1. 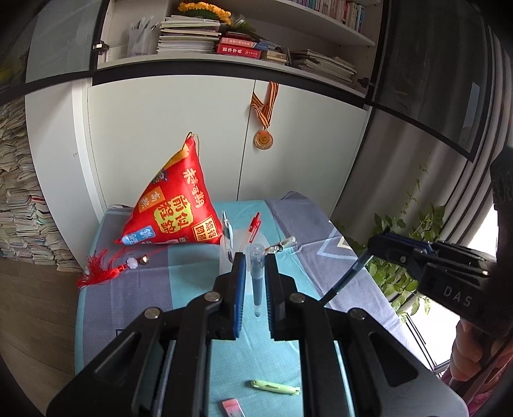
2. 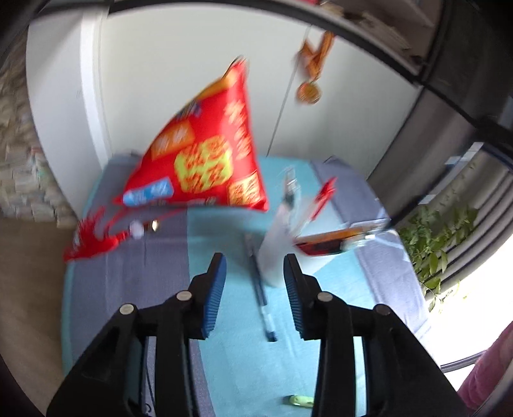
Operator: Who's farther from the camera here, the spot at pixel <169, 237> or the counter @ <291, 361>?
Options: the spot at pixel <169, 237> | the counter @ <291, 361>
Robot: the spot at pixel <169, 237>
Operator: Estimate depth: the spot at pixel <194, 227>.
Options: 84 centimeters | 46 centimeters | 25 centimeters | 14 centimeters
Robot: 25 centimeters
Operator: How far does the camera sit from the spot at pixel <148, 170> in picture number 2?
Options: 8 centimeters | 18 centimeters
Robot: 18 centimeters
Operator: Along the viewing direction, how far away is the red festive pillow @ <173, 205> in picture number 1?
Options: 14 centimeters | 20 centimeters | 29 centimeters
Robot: 29 centimeters
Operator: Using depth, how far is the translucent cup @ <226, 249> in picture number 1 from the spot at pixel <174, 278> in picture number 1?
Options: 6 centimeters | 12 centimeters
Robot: 12 centimeters
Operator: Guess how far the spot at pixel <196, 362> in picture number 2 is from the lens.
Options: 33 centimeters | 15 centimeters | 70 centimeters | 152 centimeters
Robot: 15 centimeters
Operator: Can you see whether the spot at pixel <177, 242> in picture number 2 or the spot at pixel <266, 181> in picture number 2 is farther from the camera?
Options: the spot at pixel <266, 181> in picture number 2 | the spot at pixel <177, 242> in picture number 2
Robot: the spot at pixel <266, 181> in picture number 2
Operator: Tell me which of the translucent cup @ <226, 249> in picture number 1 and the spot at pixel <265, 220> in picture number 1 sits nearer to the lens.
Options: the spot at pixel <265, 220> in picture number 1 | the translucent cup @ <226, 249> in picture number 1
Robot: the translucent cup @ <226, 249> in picture number 1
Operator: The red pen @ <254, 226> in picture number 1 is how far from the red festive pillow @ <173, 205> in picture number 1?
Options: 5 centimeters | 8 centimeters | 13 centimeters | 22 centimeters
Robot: 13 centimeters
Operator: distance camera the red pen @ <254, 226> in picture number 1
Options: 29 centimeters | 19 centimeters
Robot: 29 centimeters
